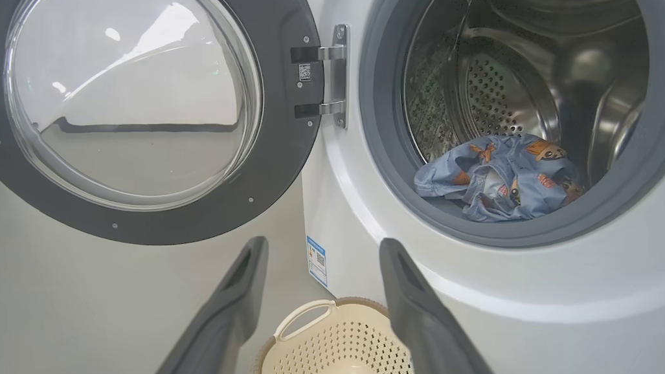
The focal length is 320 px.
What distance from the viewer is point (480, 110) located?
729 millimetres

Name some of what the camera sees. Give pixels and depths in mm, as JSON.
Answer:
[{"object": "grey rubber gasket", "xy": [383, 125], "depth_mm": 473}]

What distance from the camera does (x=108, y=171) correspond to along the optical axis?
16.14 inches

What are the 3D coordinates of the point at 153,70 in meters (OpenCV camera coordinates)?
(-0.211, -0.136, 0.375)

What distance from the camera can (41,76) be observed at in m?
0.341

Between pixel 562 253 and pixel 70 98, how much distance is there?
552mm

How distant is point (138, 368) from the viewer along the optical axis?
0.535 metres

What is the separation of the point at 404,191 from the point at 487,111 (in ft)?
1.262

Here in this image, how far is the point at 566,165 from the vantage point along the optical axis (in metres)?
0.396

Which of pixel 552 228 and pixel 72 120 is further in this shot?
pixel 72 120

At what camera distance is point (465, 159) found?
0.430 m

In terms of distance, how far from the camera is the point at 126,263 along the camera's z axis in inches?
31.33

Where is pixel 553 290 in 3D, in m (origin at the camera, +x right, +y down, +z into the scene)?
(0.226, 0.106, 0.328)

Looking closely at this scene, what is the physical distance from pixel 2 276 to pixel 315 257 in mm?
810

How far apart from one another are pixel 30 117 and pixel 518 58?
773mm

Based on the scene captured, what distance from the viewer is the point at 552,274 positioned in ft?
1.071

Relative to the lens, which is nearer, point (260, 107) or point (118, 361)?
point (260, 107)

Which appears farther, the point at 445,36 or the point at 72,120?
the point at 445,36
